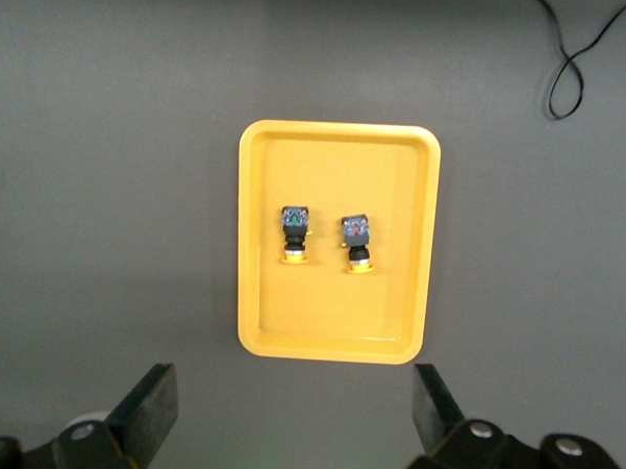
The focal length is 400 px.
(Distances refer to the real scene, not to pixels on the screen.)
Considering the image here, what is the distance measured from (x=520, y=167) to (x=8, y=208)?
0.748 meters

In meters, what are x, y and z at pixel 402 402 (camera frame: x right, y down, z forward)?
(0.139, 0.261, 0.621)

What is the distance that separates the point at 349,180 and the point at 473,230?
0.621 ft

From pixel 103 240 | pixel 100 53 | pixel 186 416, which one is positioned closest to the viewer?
pixel 100 53

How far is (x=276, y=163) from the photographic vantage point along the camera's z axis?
0.565 meters

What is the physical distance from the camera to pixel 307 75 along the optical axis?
1.788 ft

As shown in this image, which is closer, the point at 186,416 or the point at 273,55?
the point at 273,55

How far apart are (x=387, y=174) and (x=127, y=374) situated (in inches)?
20.14

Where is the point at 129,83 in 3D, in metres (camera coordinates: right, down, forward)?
(-0.257, -0.211, 0.561)

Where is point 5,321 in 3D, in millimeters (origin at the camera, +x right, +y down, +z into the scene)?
(-490, 139, 636)

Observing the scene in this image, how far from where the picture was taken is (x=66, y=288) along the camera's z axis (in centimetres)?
62.0

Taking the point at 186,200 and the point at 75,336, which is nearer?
the point at 186,200

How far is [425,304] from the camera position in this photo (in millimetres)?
565

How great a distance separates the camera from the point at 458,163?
1.815ft

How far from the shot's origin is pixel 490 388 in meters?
0.608

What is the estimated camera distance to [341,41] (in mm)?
535

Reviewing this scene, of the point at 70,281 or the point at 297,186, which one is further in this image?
the point at 70,281

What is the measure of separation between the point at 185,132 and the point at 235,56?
12.5cm

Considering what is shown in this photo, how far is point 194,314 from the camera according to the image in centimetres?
61.5

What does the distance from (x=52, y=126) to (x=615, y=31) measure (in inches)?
30.46

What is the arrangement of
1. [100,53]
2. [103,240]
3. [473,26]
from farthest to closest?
[103,240]
[100,53]
[473,26]

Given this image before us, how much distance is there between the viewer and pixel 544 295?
0.579m

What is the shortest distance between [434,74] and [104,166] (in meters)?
0.481
